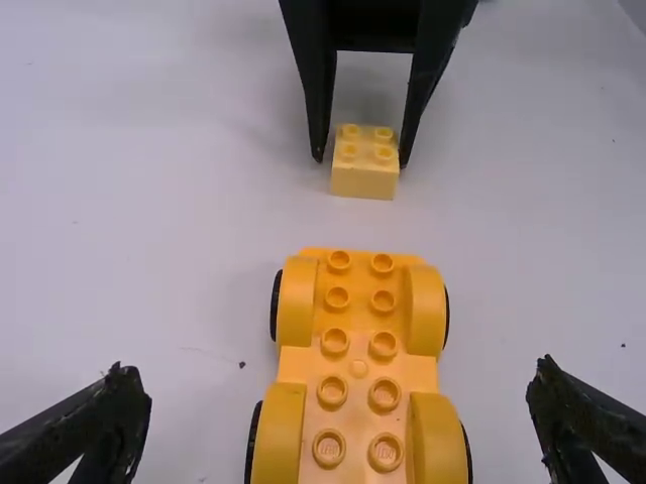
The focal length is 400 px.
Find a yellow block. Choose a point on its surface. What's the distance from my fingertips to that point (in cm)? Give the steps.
Where the fingertips would meet: at (333, 388), depth ≈ 9.5 cm
Yellow block: at (366, 156), depth ≈ 19.5 cm
Ahead = object depth - fingertip depth = 19.5 - 9.5 = 10.0 cm
Right of the fingertips ≈ 1.7 cm
Down from the fingertips ≈ -7.9 cm
Total distance = √(ahead² + right² + down²) = √(10.0² + 1.7² + (-7.9)²) = 12.9 cm
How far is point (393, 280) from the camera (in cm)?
14.8
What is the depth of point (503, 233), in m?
0.193
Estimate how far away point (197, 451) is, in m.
0.128
